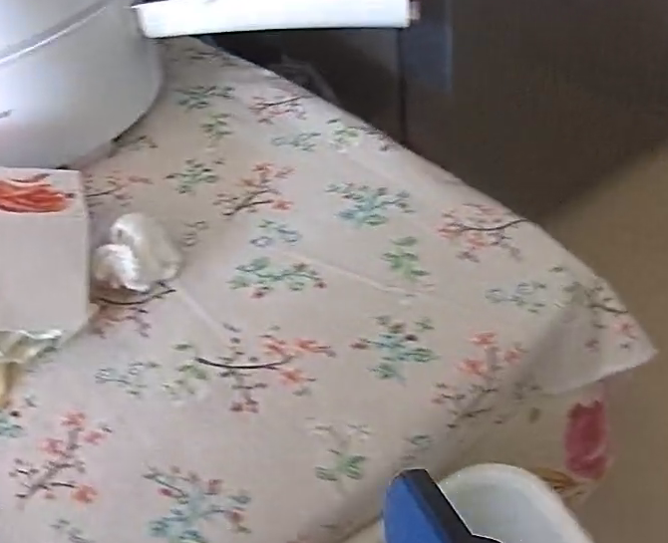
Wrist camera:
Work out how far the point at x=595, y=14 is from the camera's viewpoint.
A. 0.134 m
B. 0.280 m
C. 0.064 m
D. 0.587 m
D. 0.587 m
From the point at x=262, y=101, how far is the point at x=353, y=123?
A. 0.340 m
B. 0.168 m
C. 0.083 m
C. 0.083 m
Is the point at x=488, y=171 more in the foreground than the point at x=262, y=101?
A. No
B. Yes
A. No
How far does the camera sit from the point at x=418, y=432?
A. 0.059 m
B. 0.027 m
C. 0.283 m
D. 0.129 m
C. 0.283 m
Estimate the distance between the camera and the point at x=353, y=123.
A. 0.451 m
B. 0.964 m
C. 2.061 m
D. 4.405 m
A. 0.451 m
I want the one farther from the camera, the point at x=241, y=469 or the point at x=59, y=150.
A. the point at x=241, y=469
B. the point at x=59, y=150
B. the point at x=59, y=150
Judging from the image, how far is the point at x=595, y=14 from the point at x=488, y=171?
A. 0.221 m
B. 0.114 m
A. 0.221 m
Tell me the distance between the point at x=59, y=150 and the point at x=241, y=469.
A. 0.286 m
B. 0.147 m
A. 0.286 m
